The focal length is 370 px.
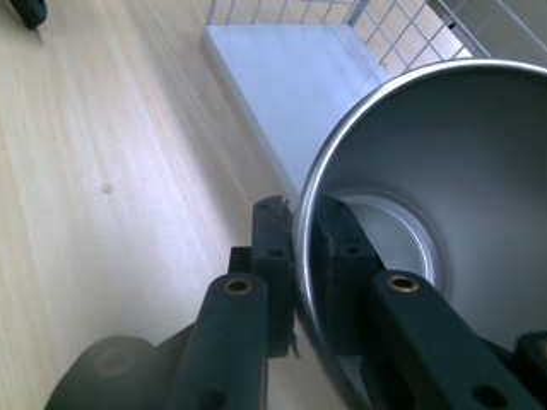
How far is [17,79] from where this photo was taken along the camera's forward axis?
8.75 inches

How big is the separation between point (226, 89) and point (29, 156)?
0.140m

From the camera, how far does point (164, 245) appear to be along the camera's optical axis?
0.664ft

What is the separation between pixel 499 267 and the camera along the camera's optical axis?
0.535ft

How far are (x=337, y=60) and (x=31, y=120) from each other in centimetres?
23.8

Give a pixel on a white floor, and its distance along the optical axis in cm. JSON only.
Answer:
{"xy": [305, 77], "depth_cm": 29.4}

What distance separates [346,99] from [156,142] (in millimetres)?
153

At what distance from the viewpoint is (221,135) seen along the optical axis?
255 millimetres

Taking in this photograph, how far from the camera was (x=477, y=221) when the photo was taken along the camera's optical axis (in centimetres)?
16.7

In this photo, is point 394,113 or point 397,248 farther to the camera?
point 397,248

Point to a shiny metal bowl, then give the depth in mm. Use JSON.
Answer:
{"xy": [493, 197], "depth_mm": 161}

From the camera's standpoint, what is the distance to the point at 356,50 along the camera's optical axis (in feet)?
1.120

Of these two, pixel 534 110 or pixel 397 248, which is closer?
pixel 534 110

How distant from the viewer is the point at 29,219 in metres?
0.184

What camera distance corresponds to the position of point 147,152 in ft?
0.748

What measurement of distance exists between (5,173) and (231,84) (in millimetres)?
153

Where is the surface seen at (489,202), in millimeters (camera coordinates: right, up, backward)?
(94, 1, -163)

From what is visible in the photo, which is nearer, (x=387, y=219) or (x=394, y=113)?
(x=394, y=113)

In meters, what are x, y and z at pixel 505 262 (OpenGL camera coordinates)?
(0.100, -0.025, -0.161)
